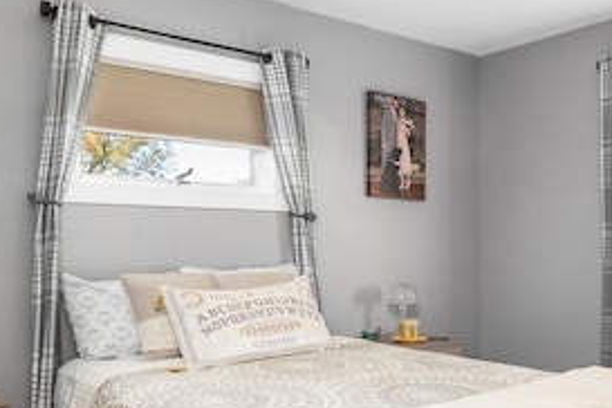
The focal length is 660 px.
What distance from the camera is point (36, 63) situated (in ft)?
9.50

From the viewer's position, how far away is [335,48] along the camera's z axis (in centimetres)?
399

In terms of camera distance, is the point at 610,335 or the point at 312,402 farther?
the point at 610,335

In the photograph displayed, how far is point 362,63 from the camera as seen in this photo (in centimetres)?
412

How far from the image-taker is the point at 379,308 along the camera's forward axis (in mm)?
4082

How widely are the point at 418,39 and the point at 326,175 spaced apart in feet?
4.01

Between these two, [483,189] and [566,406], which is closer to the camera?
[566,406]

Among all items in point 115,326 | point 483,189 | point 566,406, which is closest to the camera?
point 566,406

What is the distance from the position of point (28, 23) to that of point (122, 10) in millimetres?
441

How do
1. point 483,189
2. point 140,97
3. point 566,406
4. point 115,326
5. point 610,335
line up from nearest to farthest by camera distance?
1. point 566,406
2. point 115,326
3. point 140,97
4. point 610,335
5. point 483,189

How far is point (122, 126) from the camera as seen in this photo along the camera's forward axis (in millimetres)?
3125

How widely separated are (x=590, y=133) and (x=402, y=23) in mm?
1335

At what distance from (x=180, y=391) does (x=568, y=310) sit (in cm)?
291

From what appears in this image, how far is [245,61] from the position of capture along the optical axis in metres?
3.53

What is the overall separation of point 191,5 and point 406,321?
211 centimetres

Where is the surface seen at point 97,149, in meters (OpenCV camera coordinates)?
(-0.99, -0.25, 3.16)

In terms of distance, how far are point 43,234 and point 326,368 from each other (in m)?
1.30

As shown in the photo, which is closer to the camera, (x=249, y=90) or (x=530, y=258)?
(x=249, y=90)

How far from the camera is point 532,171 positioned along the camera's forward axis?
14.4 feet

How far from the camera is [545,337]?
13.9 feet

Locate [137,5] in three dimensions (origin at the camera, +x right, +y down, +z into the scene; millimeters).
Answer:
(-794, -926, 3200)

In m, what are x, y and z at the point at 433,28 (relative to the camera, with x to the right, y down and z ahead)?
(0.80, -1.09, 4.24)

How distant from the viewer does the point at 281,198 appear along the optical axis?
363 centimetres
